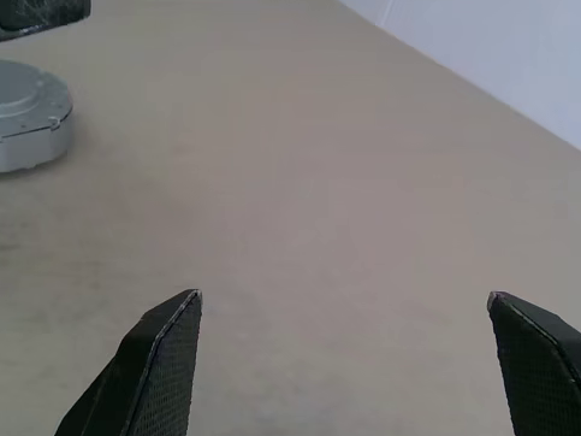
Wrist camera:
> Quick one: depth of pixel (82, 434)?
I'd estimate 6.5 centimeters.
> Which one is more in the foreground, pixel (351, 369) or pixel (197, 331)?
Closer: pixel (197, 331)
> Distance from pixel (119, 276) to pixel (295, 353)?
Best guess: 9.6 centimeters.
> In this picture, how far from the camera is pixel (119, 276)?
Roughly 23.9 centimeters.
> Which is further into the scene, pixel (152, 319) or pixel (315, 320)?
Looks like pixel (315, 320).
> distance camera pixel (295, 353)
It's about 22.5 centimeters away.
